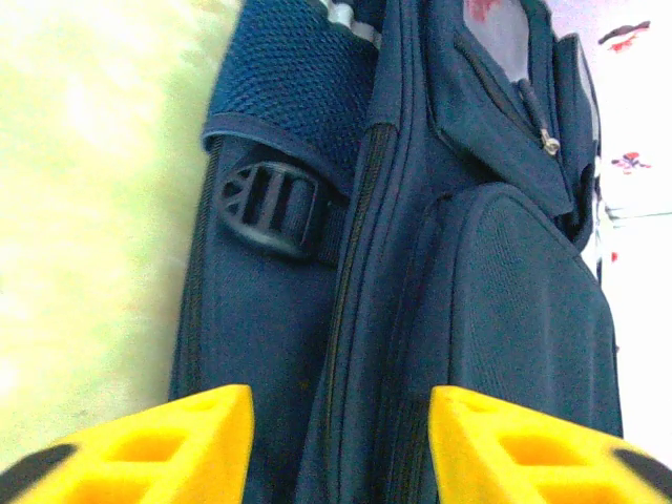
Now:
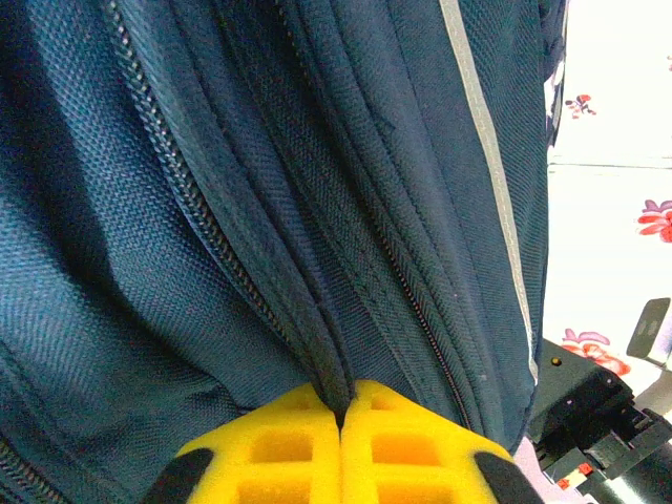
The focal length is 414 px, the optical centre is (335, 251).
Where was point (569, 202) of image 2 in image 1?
[645, 257]
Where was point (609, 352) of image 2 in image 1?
out of view
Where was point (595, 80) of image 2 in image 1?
[639, 139]
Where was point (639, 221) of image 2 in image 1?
out of view
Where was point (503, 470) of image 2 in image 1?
on the gripper
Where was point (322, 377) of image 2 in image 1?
moved
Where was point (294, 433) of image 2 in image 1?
moved
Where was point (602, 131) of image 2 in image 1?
[664, 181]
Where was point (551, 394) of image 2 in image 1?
out of view
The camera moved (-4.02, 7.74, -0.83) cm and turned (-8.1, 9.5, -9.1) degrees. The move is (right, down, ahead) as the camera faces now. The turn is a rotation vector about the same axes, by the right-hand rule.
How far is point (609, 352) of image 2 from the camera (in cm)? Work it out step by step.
In image 1: out of view, so can't triangulate
Depth by eye ≈ 71.1 cm
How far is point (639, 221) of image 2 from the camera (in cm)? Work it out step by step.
In image 1: out of view, so can't triangulate
Depth by eye ≈ 74.1 cm
